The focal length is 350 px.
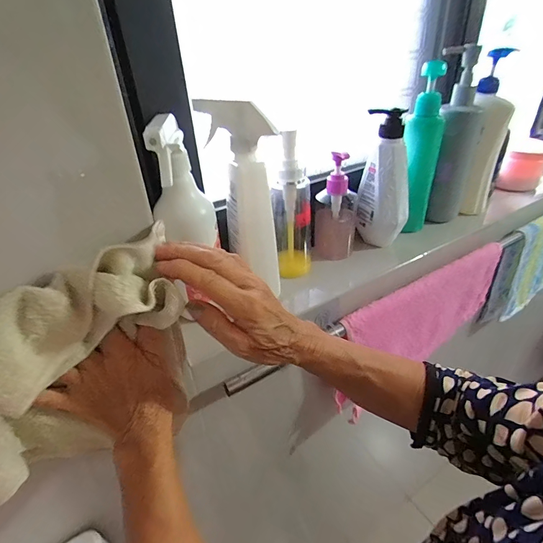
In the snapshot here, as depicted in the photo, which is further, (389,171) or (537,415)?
(389,171)

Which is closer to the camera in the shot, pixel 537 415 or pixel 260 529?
pixel 537 415

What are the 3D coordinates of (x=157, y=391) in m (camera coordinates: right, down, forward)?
(-0.100, 0.105, 0.308)

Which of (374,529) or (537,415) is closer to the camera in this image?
(537,415)

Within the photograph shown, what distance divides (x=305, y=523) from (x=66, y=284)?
1.208 metres

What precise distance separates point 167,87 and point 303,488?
122.0 cm

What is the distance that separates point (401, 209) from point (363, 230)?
0.070m

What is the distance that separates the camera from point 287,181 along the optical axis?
44.6cm

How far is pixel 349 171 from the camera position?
0.591 metres

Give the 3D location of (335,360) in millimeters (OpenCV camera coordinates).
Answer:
(59, 81, 321)

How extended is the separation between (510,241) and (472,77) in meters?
0.300

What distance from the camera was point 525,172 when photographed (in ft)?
2.394

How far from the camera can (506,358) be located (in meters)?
1.440

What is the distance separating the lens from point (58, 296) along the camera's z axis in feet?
0.819

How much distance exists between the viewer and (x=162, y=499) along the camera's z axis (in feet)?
0.891

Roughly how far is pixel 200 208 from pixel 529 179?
0.721m

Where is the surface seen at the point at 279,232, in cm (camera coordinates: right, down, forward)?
(1.2, -5.6, 50.4)

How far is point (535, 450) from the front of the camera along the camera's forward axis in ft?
0.878

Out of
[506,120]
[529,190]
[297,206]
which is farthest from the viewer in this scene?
[529,190]

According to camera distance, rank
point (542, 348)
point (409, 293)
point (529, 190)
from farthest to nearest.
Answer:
point (542, 348) > point (529, 190) > point (409, 293)

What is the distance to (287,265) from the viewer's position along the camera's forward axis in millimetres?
530

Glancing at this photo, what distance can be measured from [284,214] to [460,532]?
37.7 cm

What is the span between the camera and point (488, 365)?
147.1cm
